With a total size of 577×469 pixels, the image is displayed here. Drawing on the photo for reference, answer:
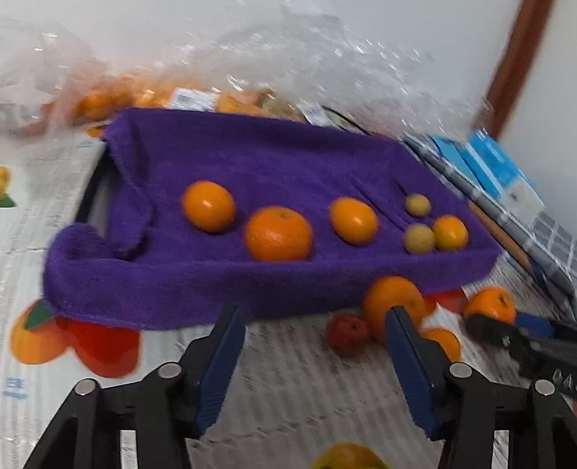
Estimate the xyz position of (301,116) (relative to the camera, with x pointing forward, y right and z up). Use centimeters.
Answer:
(36.1, 1.5, 14.8)

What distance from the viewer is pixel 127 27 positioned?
0.310m

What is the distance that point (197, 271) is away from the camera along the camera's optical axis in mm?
135

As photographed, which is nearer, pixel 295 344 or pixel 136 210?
pixel 295 344

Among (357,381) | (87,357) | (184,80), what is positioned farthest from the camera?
(184,80)

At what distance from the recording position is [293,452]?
0.113 m

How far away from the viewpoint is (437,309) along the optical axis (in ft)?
0.686

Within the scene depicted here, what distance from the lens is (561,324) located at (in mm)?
154

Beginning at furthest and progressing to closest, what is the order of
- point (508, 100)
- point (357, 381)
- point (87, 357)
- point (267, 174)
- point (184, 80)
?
point (508, 100) > point (184, 80) > point (267, 174) > point (357, 381) > point (87, 357)

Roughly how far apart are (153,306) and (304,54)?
15.94 inches

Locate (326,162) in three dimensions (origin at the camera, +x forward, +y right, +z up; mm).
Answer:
(322, 41, 78)

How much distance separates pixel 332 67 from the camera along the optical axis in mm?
407

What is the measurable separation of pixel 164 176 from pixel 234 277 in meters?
0.143

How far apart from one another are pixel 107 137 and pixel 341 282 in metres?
0.207

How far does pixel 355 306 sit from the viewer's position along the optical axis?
0.185 metres

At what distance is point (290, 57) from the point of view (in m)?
0.387

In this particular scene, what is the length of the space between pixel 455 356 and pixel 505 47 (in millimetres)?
746

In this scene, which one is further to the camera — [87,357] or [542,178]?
[542,178]

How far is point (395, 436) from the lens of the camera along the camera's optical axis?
12.6 cm

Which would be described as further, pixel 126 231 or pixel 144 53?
pixel 144 53

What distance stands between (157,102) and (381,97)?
345 mm

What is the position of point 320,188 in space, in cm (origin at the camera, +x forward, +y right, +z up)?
(28.3, 3.0, 4.3)

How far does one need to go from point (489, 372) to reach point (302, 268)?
16.1 cm
